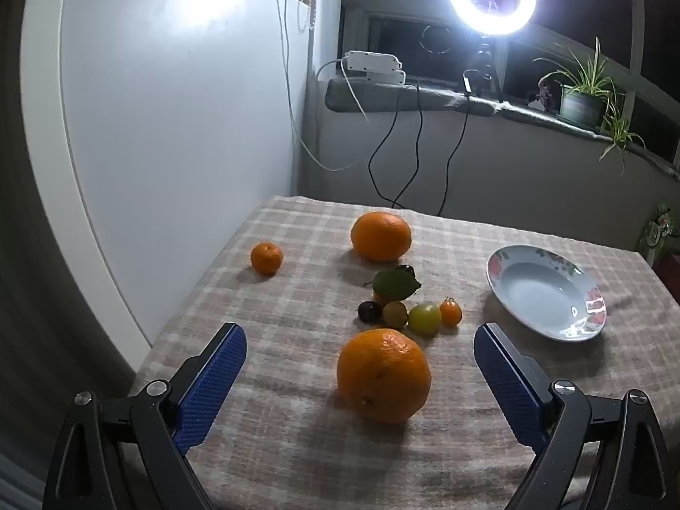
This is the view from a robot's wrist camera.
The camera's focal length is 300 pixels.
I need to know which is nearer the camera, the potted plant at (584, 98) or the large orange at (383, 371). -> The large orange.
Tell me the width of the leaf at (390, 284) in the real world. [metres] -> 0.033 m.
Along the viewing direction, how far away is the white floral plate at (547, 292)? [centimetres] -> 34.0 cm.
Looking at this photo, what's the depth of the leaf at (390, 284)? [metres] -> 0.300 m.
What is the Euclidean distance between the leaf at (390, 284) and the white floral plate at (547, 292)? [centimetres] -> 22.5 cm.
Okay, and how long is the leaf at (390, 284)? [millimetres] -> 50 mm.
